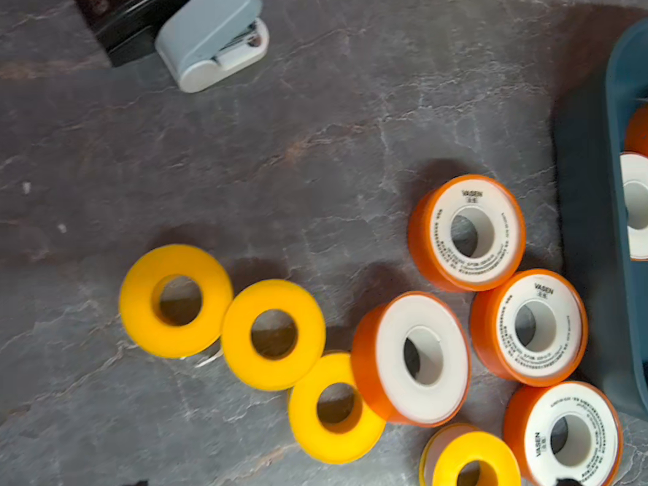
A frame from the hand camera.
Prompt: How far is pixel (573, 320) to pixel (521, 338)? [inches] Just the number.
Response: 1.4

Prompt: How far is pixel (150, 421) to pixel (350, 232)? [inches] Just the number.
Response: 6.3

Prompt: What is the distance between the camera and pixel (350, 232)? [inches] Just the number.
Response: 10.7

